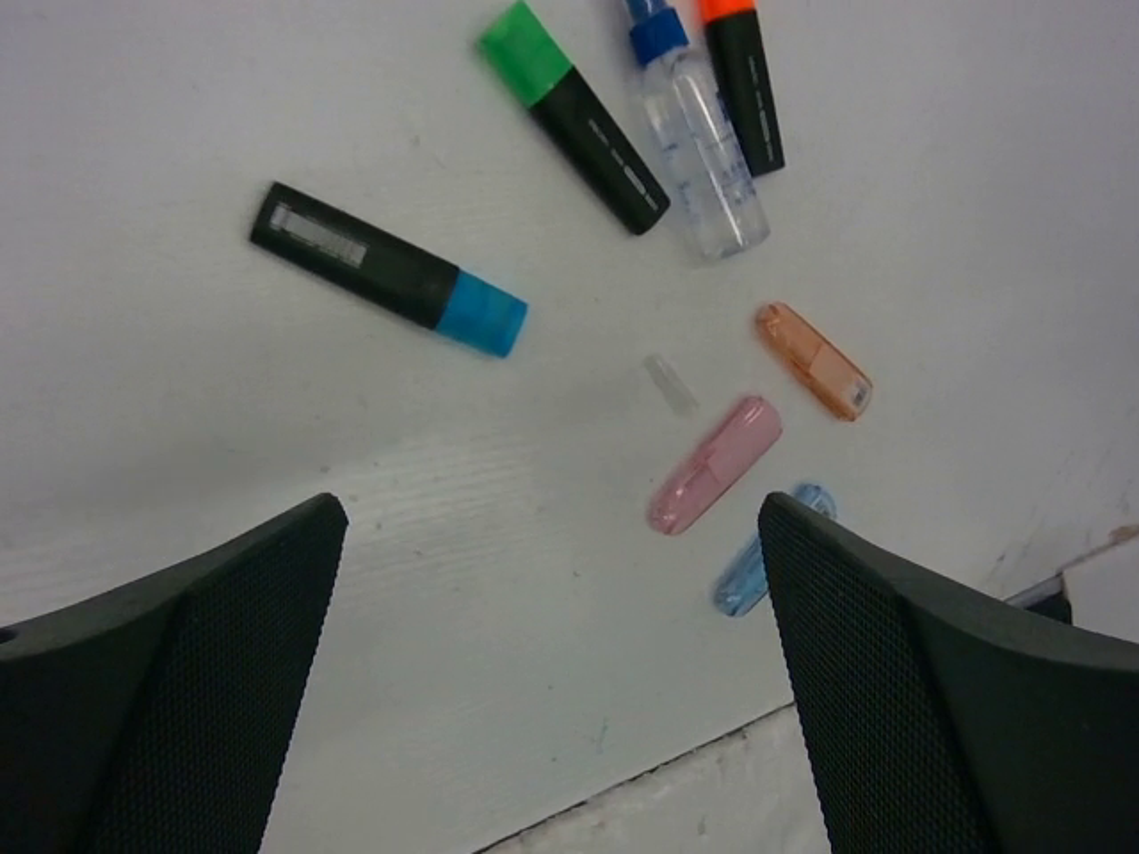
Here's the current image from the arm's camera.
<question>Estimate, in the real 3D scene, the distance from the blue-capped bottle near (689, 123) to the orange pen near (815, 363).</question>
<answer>About 13.7 cm.</answer>
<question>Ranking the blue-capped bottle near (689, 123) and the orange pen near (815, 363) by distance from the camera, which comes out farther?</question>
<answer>I'd go with the orange pen.</answer>
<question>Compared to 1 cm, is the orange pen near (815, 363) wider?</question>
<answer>yes</answer>
